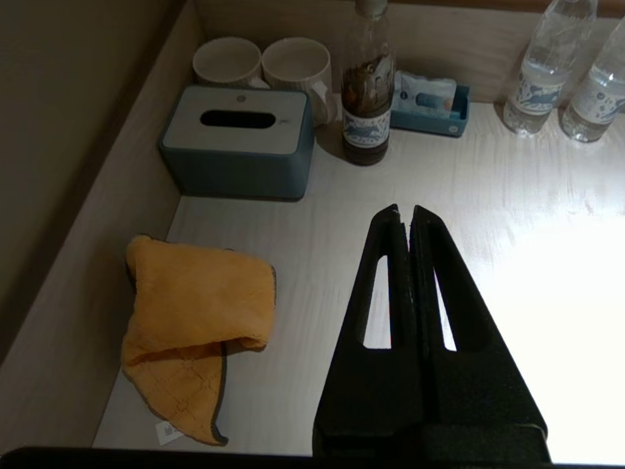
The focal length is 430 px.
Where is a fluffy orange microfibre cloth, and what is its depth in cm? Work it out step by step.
Position in the image: (205, 288)
Edges: (176, 427), (206, 248)
Apparent span = √((206 − 176)² + (427 − 248)²) = 181 px
Actual span ≈ 17.7 cm
Distance from the camera = focal length × actual span ÷ apparent span = 430 × 17.7 ÷ 181 = 42.0 cm
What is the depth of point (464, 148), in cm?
62.0
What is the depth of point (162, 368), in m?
0.426
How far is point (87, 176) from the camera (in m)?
0.386
